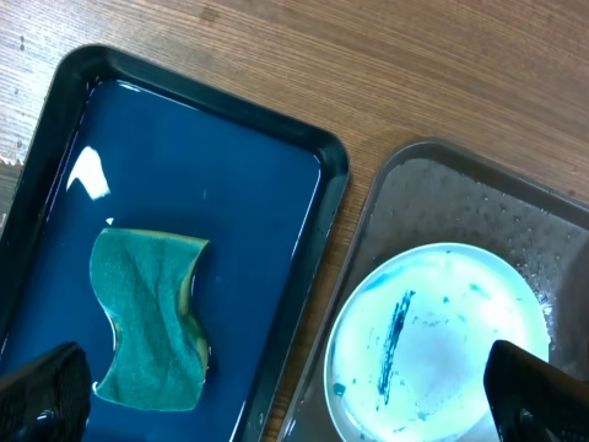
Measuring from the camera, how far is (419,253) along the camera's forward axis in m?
0.304

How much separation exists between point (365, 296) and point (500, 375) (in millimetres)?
218

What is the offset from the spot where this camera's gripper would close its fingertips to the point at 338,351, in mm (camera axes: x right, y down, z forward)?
(36, 66, 209)

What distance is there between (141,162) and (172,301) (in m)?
0.098

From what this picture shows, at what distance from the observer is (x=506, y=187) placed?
0.324 m

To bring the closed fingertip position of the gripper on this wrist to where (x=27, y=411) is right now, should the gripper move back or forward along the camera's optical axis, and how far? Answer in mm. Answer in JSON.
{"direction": "back", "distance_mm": 22}

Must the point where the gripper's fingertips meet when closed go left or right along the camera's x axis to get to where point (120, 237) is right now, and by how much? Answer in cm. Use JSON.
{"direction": "left", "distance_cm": 10.5}

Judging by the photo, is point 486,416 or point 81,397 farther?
point 486,416

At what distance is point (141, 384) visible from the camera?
25.1 cm

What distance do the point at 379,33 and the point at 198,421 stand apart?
322mm

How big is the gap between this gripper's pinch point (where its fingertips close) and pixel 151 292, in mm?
179

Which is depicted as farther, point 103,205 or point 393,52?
point 393,52

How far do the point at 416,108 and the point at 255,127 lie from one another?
12.9 cm

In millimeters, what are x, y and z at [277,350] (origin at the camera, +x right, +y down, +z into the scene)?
(-12, 94, 288)

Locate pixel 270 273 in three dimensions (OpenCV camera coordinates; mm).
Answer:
(-18, 38, 293)

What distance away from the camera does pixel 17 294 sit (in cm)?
25.7

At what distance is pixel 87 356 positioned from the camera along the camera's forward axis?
27.3 centimetres

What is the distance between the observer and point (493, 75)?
326 mm

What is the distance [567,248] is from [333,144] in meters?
0.233

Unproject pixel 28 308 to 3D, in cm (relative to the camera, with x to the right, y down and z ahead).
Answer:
(-17.9, 5.9, 26.3)

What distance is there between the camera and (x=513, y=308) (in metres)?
0.327

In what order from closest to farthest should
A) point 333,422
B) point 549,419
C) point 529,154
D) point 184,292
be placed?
point 549,419 → point 184,292 → point 333,422 → point 529,154

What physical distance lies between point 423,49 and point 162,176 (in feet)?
0.733

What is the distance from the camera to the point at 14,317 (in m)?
0.260

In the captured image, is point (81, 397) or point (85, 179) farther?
point (85, 179)

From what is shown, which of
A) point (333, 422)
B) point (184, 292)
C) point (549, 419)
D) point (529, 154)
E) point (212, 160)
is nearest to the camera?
point (549, 419)

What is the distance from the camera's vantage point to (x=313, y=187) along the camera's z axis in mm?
296
